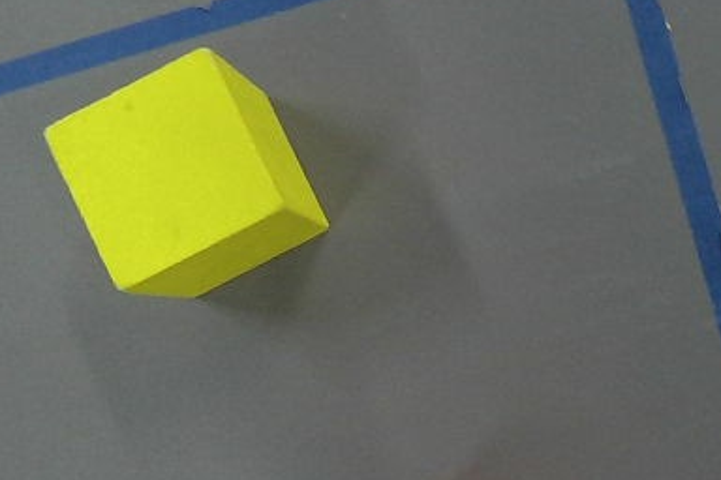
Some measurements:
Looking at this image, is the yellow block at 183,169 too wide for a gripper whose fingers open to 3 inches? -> no
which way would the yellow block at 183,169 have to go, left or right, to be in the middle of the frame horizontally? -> right
